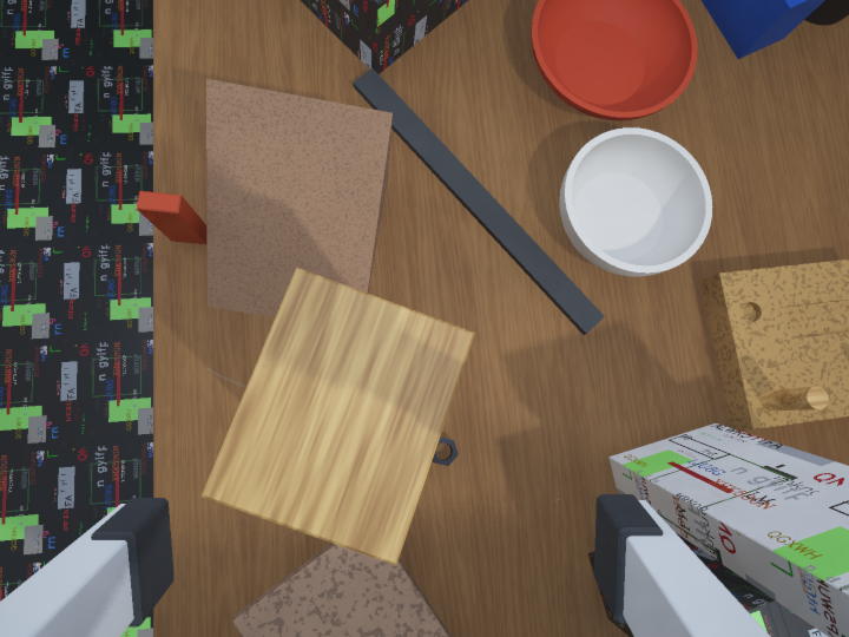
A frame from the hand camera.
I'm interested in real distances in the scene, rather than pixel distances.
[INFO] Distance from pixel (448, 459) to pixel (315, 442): 20 cm
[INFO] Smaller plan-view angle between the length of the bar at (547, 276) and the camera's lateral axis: 48°
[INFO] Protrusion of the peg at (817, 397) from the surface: 4 cm
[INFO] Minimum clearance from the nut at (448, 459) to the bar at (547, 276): 11 cm
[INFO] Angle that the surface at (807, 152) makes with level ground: 0°
